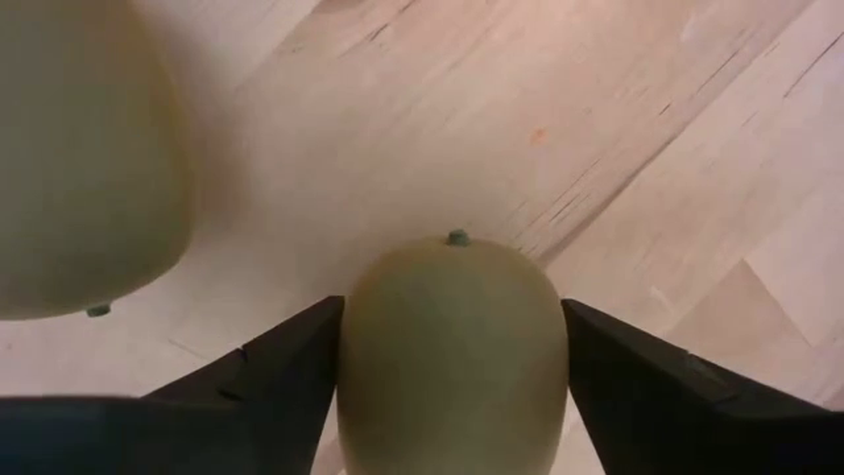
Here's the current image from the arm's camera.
Q: Robot, is the green fruit at (x=449, y=345) under 16 millimeters from your finger tips? (Y/N)
A: N
